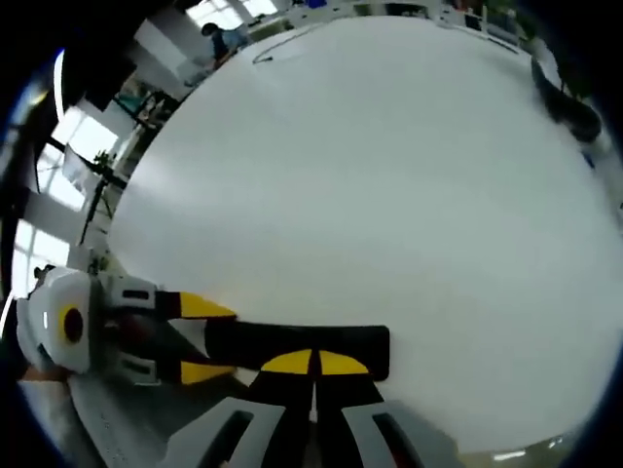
Ranking point 164,216 and point 318,265 by depth, the farther comes out as point 164,216.
Point 221,244 sits deeper in the scene than point 488,211, by 8.3 cm.
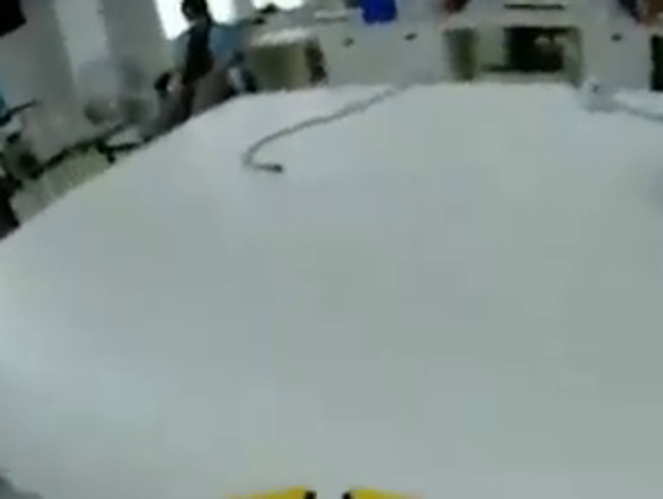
Ranking point 419,135 and point 122,255 by depth, the farther comes out as point 419,135.
Point 113,34 sits deeper in the scene than point 648,30, by 131.3 cm.
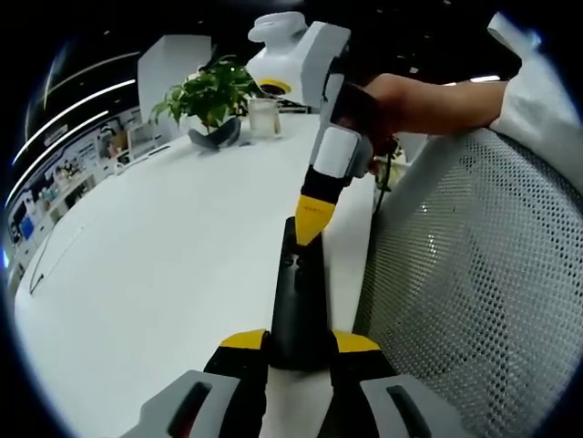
Ranking point 445,320 and point 396,312 by depth, the farther comes out as point 396,312.
Point 158,126 sits deeper in the scene than point 272,394, by 171.0 cm.
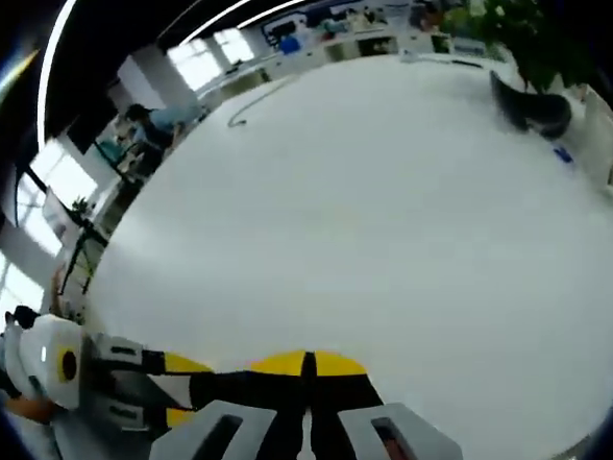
Ranking point 409,354 and point 128,300 by depth, the farther comes out as point 128,300.
Point 284,134 sits deeper in the scene than point 442,317, by 27.9 cm.
